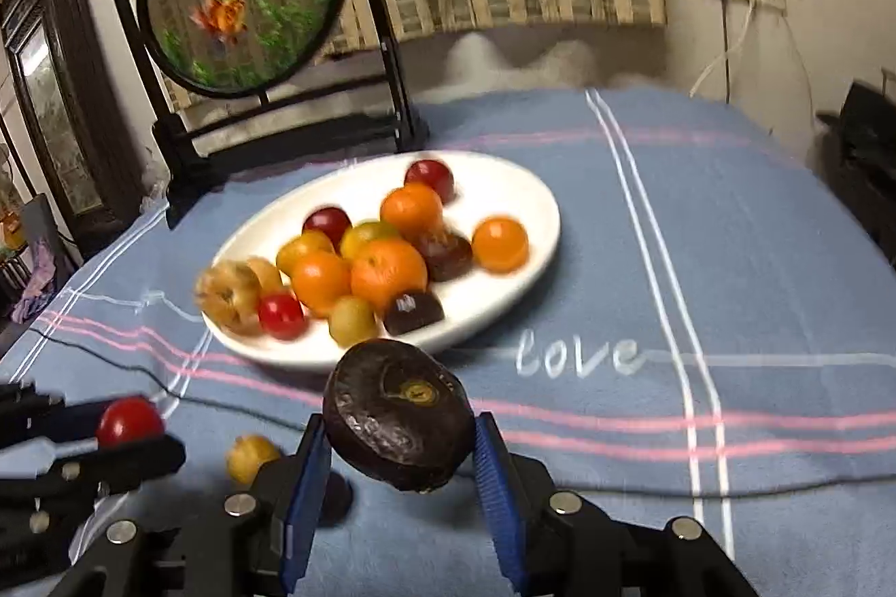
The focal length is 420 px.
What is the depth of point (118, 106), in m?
1.187
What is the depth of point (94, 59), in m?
1.001
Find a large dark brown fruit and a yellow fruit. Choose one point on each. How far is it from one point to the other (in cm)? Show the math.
Large dark brown fruit: at (400, 422), depth ≈ 10.5 cm
Yellow fruit: at (249, 456), depth ≈ 17.8 cm
Difference in the image plane ≈ 8.0 cm
Depth difference = 17.8 - 10.5 = 7.3 cm
Total distance = √(difference in the image plane² + depth difference²) = √(8.0² + 7.3²) = 10.8 cm
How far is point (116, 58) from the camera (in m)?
1.065
